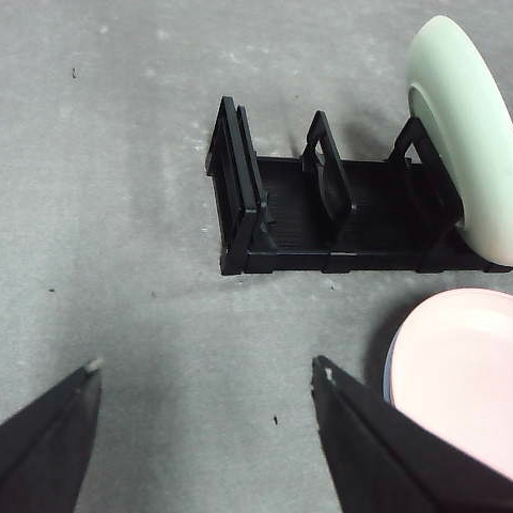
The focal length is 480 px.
(1) If someone accidentally deleted half the image and the part of the pink plate seen at column 464, row 376 survived, which half went, right or left?
Solution: left
(2) Of the left or right border of the picture, which does the pink plate seen at column 464, row 376 sit away from?
Solution: left
